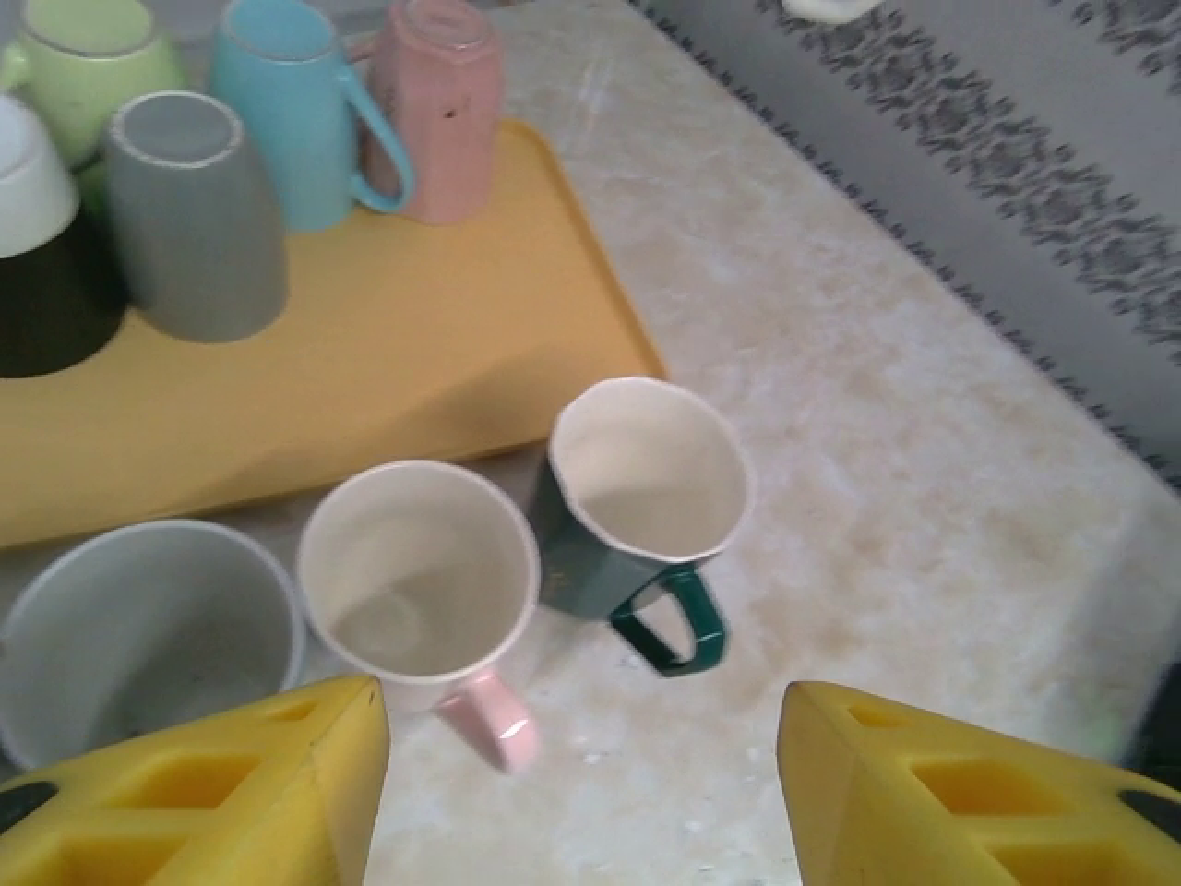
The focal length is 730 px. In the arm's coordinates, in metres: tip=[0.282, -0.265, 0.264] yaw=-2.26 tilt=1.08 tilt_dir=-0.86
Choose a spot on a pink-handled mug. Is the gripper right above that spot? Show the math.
Pink-handled mug: pixel (421, 571)
Where the gripper would land: (392, 866)
Gap right in the image ≈ -0.008 m, after correcting for the viewing angle (in raw pixels, the point is right of the landing spot)
Gap up in the image ≈ 0.109 m
Image right, in the arm's axes = (cos(yaw), sin(yaw)) = (cos(-2.26), sin(-2.26)) = (-0.636, -0.772)
Image up, in the arm's axes = (-sin(yaw), cos(yaw)) = (0.772, -0.636)
Move = gap right · image right + gap up · image up = -0.008 · (-0.636, -0.772) + 0.109 · (0.772, -0.636) = (0.089, -0.063) m
Target = tip + move = (0.282, -0.265) + (0.089, -0.063) = (0.371, -0.328) m
Distance to move = √(0.089² + (-0.063)²) = 0.109 m
Lined up (within 0.02 m)? 0.109 ≥ 0.02, so no
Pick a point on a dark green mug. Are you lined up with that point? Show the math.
Dark green mug: pixel (646, 495)
Where the gripper would land: (392, 866)
Gap right in the image ≈ 0.089 m
Gap up in the image ≈ 0.152 m
Image right, in the arm's axes = (cos(yaw), sin(yaw)) = (cos(-2.26), sin(-2.26)) = (-0.636, -0.772)
Image up, in the arm's axes = (-sin(yaw), cos(yaw)) = (0.772, -0.636)
Move = gap right · image right + gap up · image up = 0.089 · (-0.636, -0.772) + 0.152 · (0.772, -0.636) = (0.061, -0.165) m
Target = tip + move = (0.282, -0.265) + (0.061, -0.165) = (0.343, -0.430) m
Distance to move = √(0.061² + (-0.165)²) = 0.176 m
Lined up (within 0.02 m)? 0.176 ≥ 0.02, so no
